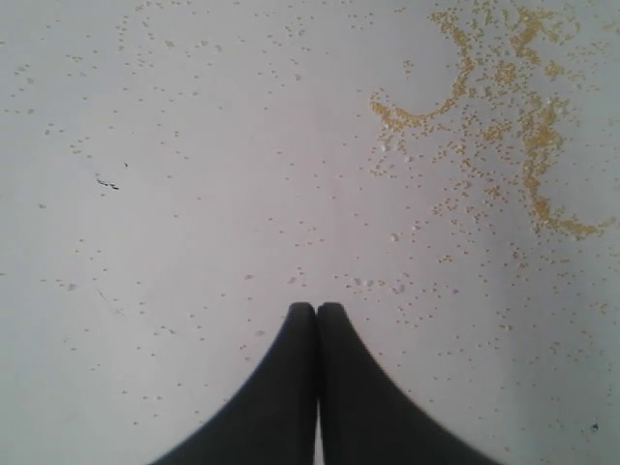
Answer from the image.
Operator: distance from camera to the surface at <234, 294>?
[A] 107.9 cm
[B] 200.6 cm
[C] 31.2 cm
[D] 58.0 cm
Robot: [C]
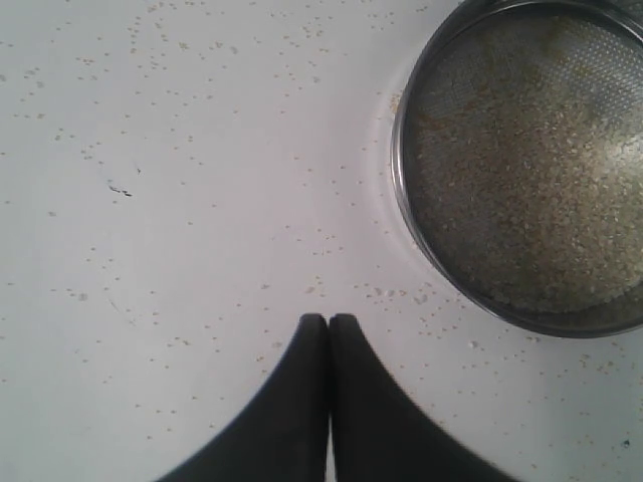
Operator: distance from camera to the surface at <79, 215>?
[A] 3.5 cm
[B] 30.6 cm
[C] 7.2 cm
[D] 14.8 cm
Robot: [B]
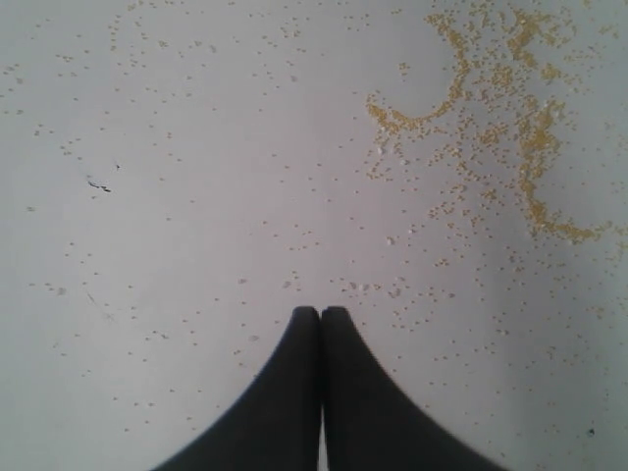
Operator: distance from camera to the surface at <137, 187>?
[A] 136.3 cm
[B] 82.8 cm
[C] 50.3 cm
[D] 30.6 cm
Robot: [D]
